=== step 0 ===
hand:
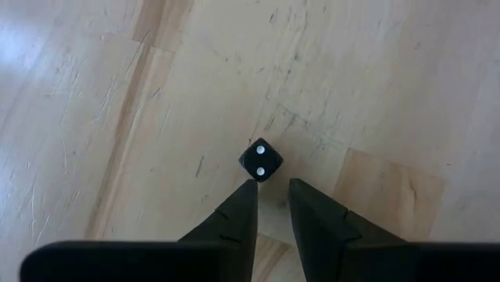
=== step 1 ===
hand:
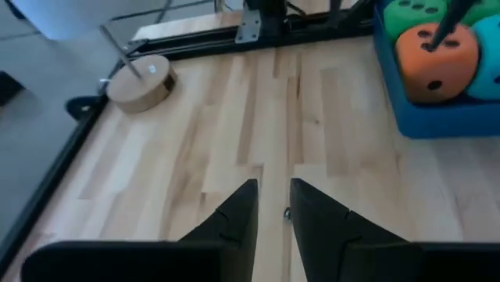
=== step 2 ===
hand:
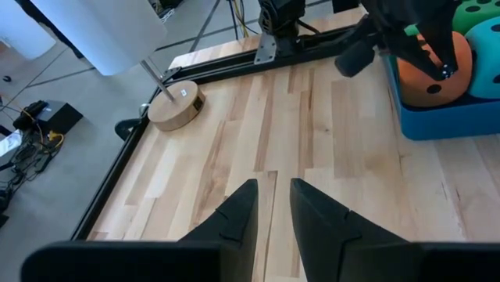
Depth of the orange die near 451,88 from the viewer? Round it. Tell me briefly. About 34 cm.
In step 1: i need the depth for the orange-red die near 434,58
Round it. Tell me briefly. It's roughly 31 cm from the lens.
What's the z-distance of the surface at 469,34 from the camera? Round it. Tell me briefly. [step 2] Roughly 34 cm.
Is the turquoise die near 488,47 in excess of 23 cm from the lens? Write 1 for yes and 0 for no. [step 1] 1
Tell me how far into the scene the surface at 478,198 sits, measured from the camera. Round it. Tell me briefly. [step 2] About 29 cm.
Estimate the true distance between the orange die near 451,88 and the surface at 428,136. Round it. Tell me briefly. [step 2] Around 7 cm, point to point.
